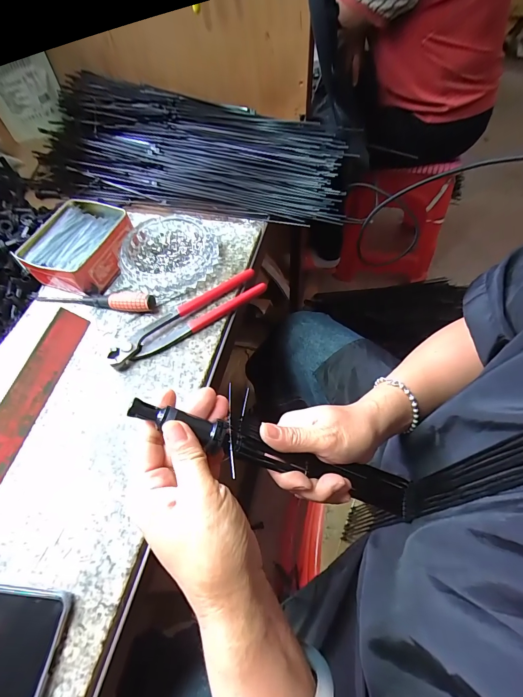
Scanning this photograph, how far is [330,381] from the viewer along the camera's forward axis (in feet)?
1.60

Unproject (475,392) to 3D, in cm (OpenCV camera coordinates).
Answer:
(16.5, 3.4, 25.3)

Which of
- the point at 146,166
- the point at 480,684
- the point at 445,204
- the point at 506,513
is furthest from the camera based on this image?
the point at 445,204

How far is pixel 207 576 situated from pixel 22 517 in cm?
22.8

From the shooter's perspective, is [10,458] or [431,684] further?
[10,458]

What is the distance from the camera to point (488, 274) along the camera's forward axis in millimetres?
340

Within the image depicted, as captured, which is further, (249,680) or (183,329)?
(183,329)

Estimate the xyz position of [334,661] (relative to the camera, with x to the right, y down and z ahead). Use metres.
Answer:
(0.074, 0.320, 0.335)

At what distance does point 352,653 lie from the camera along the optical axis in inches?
13.38

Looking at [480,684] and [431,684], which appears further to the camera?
[431,684]

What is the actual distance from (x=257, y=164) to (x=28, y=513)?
556 mm

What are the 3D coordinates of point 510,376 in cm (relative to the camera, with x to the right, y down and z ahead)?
(17.8, 2.0, 23.4)

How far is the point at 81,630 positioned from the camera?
0.25m

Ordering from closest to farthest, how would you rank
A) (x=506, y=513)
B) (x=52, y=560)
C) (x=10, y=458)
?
(x=506, y=513) → (x=52, y=560) → (x=10, y=458)

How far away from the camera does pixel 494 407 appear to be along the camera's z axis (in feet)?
0.77

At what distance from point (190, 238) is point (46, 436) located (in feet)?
0.97

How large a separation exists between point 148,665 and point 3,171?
82.2 centimetres

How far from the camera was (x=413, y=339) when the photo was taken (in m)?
1.21

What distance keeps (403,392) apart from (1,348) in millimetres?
460

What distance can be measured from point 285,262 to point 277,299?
0.22 m

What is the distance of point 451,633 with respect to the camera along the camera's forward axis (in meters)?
0.18

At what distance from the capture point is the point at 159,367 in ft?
1.20

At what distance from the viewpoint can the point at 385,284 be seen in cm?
143.9
